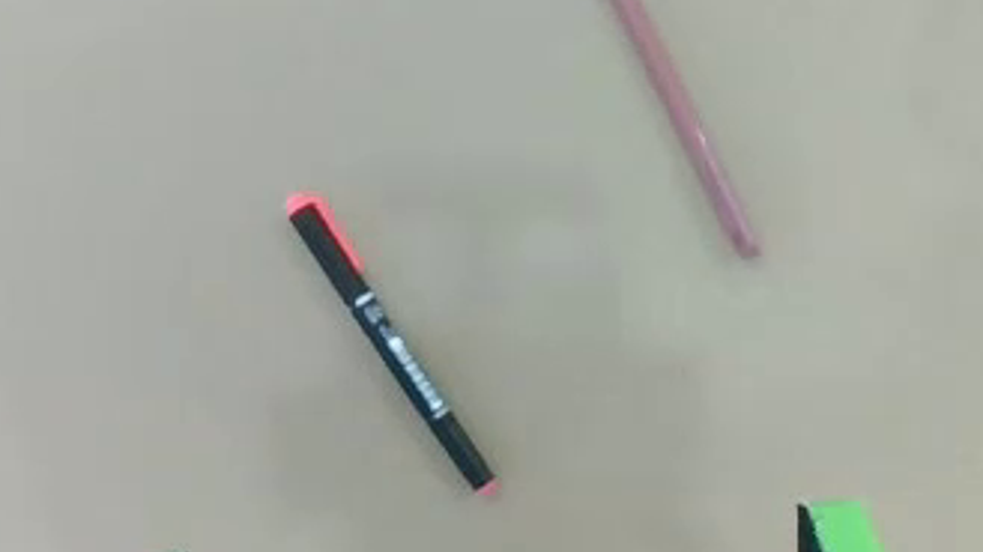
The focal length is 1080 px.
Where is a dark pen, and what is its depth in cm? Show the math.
Pixel: (392, 344)
Edges: (297, 198), (487, 487)
Span in the image = sqrt((487 - 297)^2 + (487 - 198)^2) = 346 px
Actual span: about 13.3 cm
Depth = focal length * actual span / span in the image = 1080 * 13.3 / 346 = 41.5 cm
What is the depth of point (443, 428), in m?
0.407
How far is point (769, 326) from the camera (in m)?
0.412
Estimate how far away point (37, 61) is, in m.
0.435
